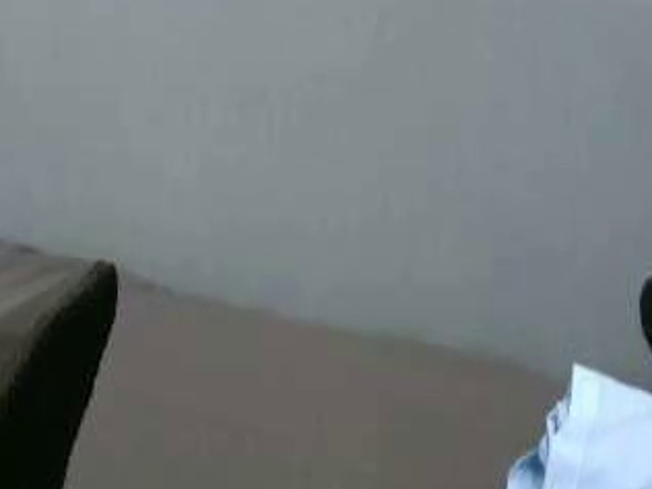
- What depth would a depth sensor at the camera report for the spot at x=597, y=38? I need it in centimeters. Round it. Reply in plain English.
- Roughly 73 centimeters from the viewpoint.
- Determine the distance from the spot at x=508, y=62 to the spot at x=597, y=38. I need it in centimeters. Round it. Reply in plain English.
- Best guess: 9 centimeters.
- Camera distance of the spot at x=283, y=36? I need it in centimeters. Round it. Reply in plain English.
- Close to 78 centimeters.
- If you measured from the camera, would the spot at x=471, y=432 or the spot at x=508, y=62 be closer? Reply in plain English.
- The spot at x=471, y=432 is in front.
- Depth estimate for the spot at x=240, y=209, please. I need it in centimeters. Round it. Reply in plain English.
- Somewhere near 83 centimeters.
